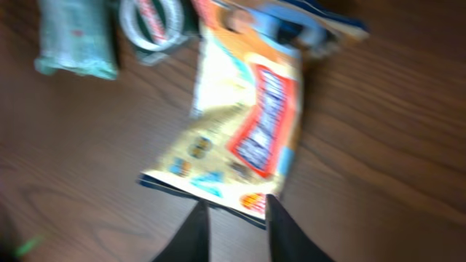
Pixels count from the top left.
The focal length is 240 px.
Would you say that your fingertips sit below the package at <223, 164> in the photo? yep
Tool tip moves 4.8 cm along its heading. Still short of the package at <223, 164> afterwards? yep
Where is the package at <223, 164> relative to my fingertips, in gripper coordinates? left: 0.6 cm, down: 3.8 cm, forward: 9.6 cm
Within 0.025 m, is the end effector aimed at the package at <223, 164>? nope
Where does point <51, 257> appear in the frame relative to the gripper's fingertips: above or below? below
